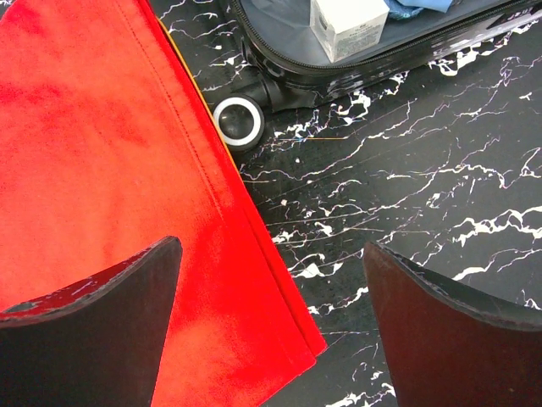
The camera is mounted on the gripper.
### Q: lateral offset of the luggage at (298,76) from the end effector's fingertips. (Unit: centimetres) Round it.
About 2 centimetres to the right.

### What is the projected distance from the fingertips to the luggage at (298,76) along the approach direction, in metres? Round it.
Roughly 0.17 metres ahead of the tips.

